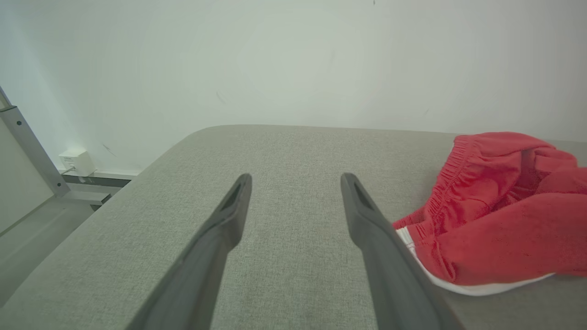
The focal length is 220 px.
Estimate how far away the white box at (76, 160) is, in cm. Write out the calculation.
Real size ≈ 11.4 cm
Edge pixels: (70, 149), (85, 176)
Size in the image = sqrt((85 - 70)^2 + (176 - 149)^2) = 31 px
Depth = focal length * real size / size in the image = 220 * 11.4 / 31 = 80.9 cm
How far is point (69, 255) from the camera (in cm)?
23.2
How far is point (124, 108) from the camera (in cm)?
70.1
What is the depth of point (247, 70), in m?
0.603
